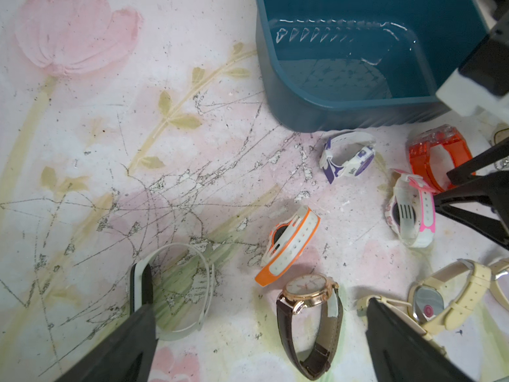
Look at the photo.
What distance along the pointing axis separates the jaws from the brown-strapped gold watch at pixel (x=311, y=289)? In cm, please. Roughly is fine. The remaining forward travel before the fingers are even with the brown-strapped gold watch at pixel (x=311, y=289) is 6 centimeters.
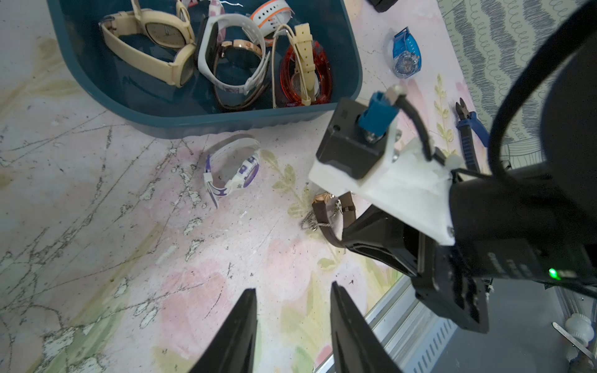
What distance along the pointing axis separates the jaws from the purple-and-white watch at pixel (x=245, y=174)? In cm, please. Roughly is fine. The remaining forward travel before the fingers are even with the purple-and-white watch at pixel (x=245, y=174) is 11 centimeters.
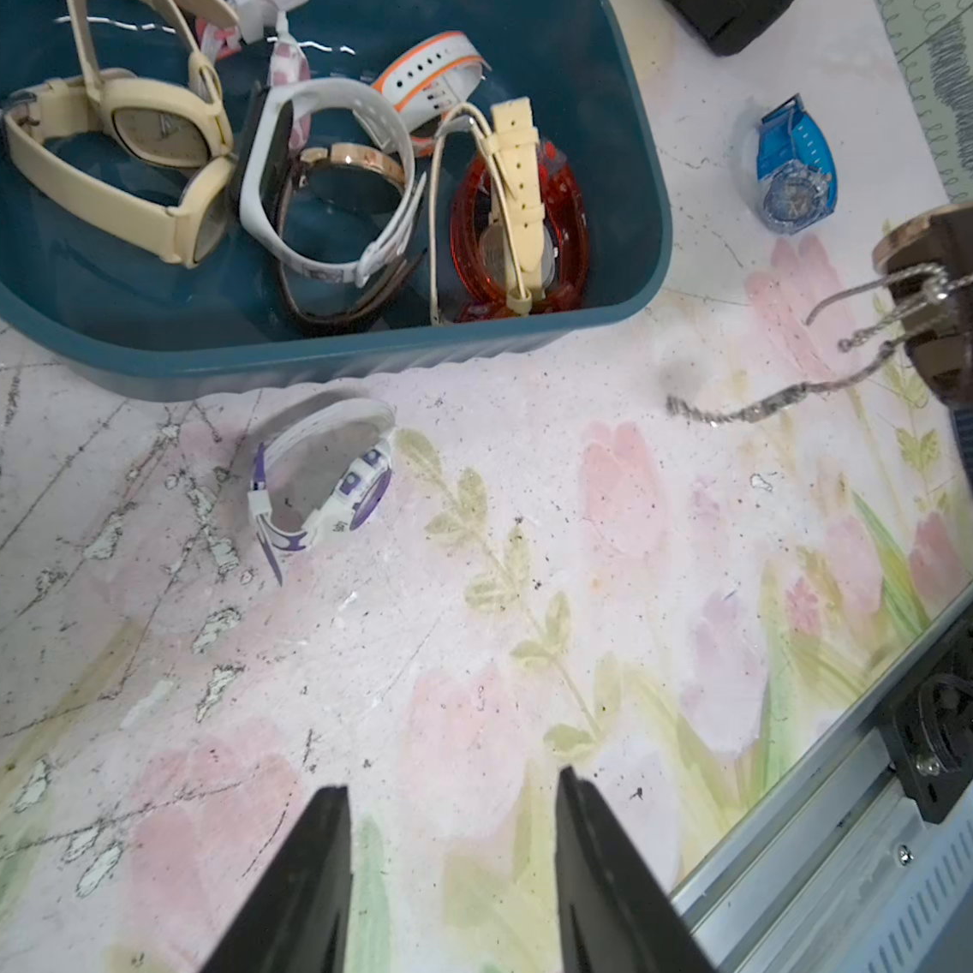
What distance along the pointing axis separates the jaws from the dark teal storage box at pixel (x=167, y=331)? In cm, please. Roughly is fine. The remaining forward travel before the fingers are even with the dark teal storage box at pixel (x=167, y=331) is 15 centimeters.
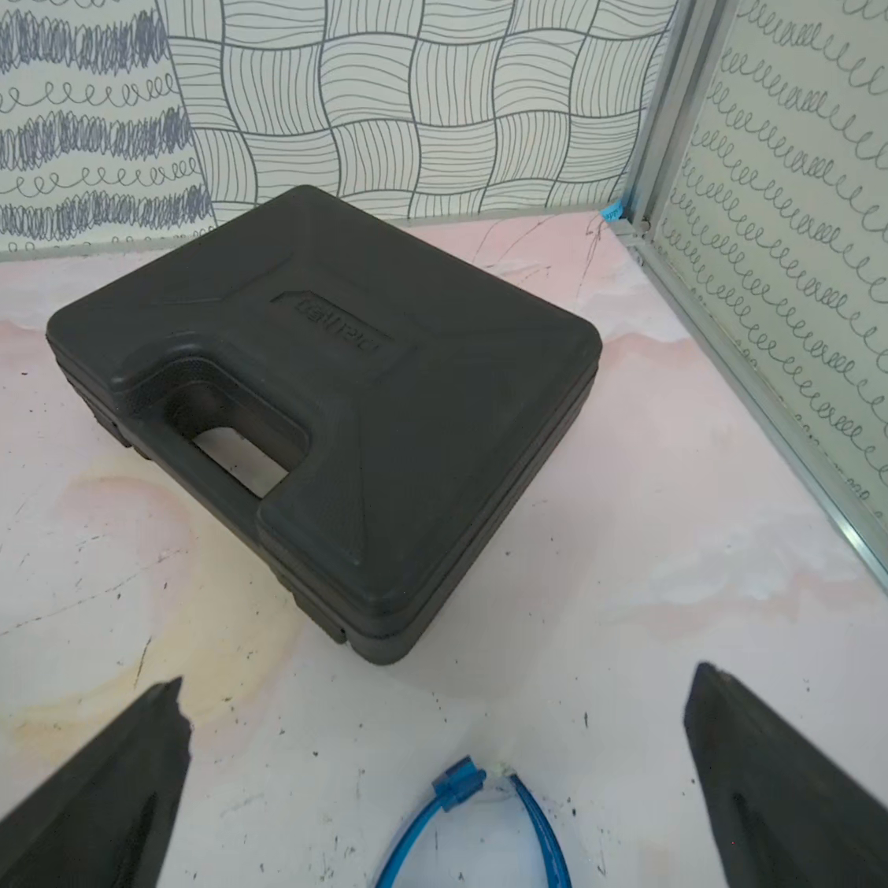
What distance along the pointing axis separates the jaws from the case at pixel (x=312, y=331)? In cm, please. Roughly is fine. The remaining forward travel before the fingers are even with the case at pixel (x=312, y=331) is 19 centimeters.
